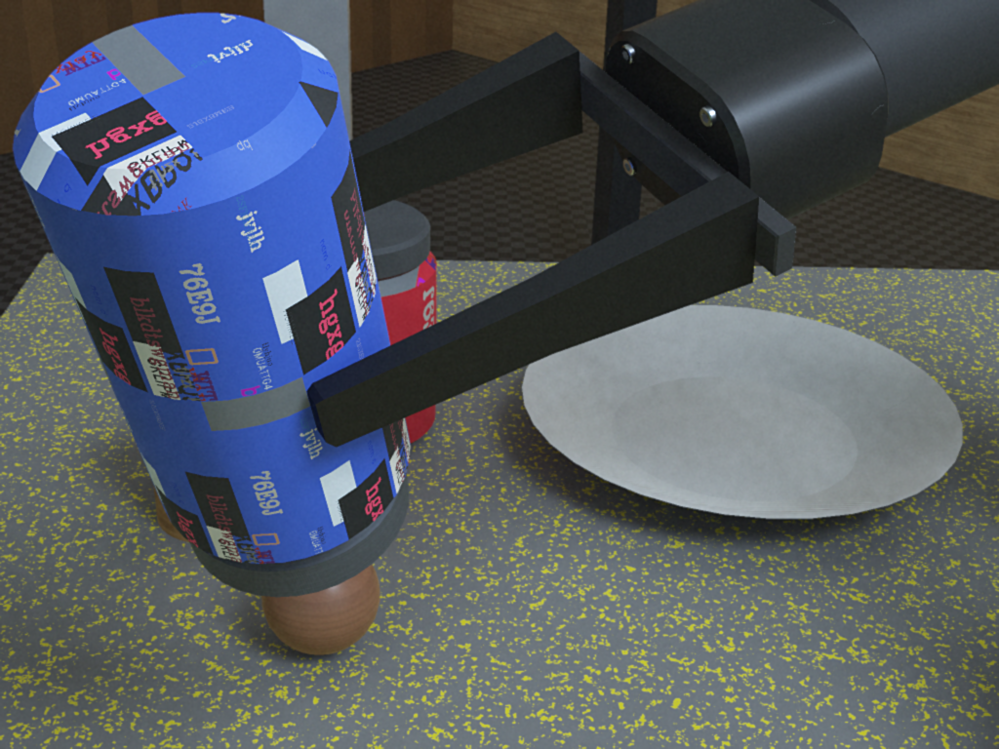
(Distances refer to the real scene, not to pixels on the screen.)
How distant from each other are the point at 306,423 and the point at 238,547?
45 mm

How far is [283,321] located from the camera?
270 millimetres

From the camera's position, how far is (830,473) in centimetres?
60.3

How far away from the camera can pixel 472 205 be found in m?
3.027

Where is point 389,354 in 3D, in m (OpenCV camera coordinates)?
(-0.024, -0.004, 0.288)

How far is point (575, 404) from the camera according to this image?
0.636 metres

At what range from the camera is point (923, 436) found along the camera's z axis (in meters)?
0.609

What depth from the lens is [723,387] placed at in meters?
0.672

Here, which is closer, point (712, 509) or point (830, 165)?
point (830, 165)

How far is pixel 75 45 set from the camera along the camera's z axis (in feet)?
10.770

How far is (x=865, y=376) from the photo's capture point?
2.175ft

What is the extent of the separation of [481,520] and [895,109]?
0.917 feet

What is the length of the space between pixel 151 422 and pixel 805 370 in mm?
452

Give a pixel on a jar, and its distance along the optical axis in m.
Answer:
(223, 286), 0.258 m

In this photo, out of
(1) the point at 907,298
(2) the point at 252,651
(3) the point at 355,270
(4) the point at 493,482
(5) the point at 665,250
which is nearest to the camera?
(3) the point at 355,270

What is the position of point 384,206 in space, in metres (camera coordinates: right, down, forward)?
(-0.052, -0.077, 0.606)

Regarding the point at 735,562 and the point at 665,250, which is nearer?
the point at 665,250

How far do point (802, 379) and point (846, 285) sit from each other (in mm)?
148
